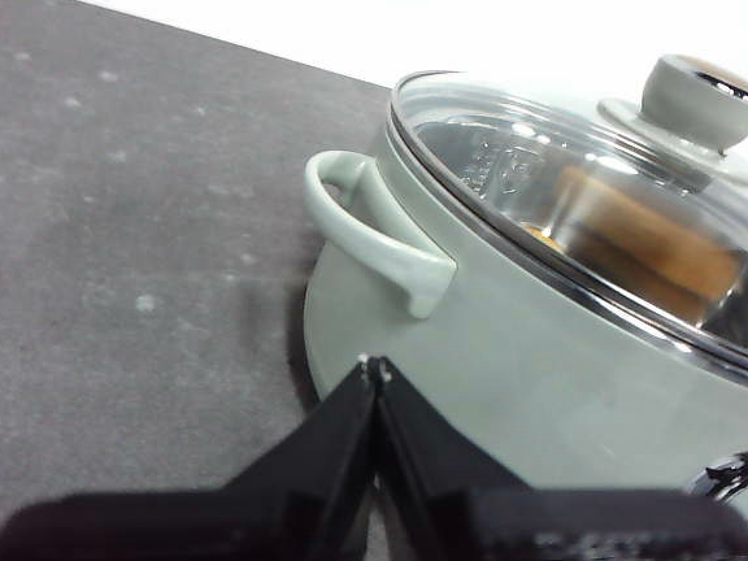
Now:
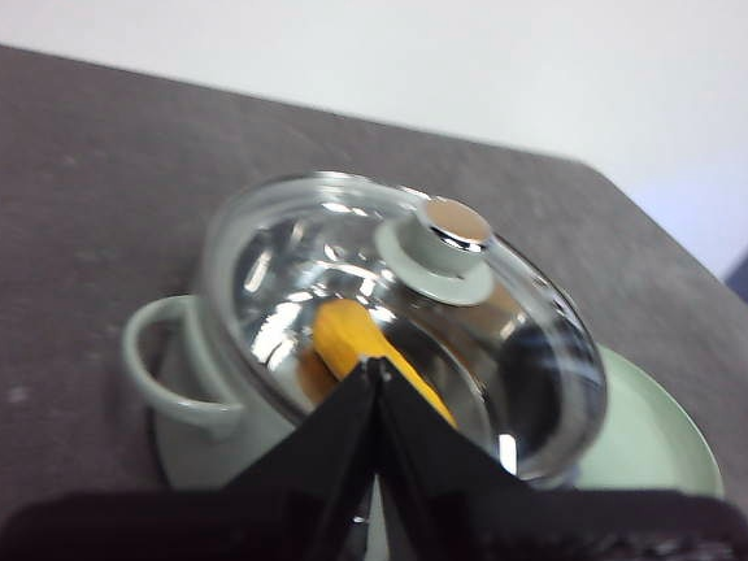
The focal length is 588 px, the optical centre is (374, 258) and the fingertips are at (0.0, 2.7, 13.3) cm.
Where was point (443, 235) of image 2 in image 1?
[716, 81]
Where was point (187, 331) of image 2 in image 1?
[371, 188]
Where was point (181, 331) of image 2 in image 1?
[365, 188]
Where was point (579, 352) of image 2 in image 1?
out of view
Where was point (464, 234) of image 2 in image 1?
[737, 83]
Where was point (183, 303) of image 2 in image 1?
[363, 160]
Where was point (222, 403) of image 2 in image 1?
[431, 253]
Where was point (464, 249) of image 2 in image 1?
[744, 100]
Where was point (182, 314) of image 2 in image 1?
[364, 172]
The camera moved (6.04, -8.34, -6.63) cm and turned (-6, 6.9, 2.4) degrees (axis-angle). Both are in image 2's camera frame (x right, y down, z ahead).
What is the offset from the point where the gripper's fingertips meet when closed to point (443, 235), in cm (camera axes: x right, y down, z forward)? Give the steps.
In image 1: (716, 81)
Lens distortion: small
Without the rotation = (716, 81) rotated by (6, -6.9, -2.4) degrees = (629, 12)
Disparity in y = 12 - 235 = -223 px
Pixels from centre = 12 - 258 = -246 px
Depth = (focal length * move down - pixels from centre * move ahead) / disparity = (588 * (-8.34) - (-246) * (-6.63)) / (-223) = (-4903.92 - 1630.98) / (-223) = -6534.9 / (-223) = 29.3 cm
Right of the camera = (x - centre x) * depth / focal length = (443 - 374) * 29.3 / 588 = 3.4 cm
Down from the camera = (y - centre y) * depth / focal length = (235 - 258) * 29.3 / 588 = -1.1 cm
From the fingertips = (right, down, depth) - fingertips = (3.4, -1.1, 29.3) - (0.0, 2.7, 13.3) = (3.4, -3.8, 16.0) cm
Would closing now pinch that exact spot? no
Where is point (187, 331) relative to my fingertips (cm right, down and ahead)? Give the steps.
In image 1: (371, 188)
Lens distortion: small
Without the rotation = (371, 188) rotated by (6, -6.9, -2.4) degrees = (295, 125)
Disparity in y = 125 - 331 = -206 px
Pixels from centre = 125 - 258 = -133 px
Depth = (focal length * move down - pixels from centre * move ahead) / disparity = (588 * (-8.34) - (-133) * (-6.63)) / (-206) = (-4903.92 - 881.79) / (-206) = -5785.71 / (-206) = 28.1 cm
Right of the camera = (x - centre x) * depth / focal length = (187 - 374) * 28.1 / 588 = -8.9 cm
Down from the camera = (y - centre y) * depth / focal length = (331 - 258) * 28.1 / 588 = 3.5 cm
From the fingertips = (right, down, depth) - fingertips = (-8.9, 3.5, 28.1) - (0.0, 2.7, 13.3) = (-8.9, 0.8, 14.8) cm
Would closing now pinch that exact spot? no
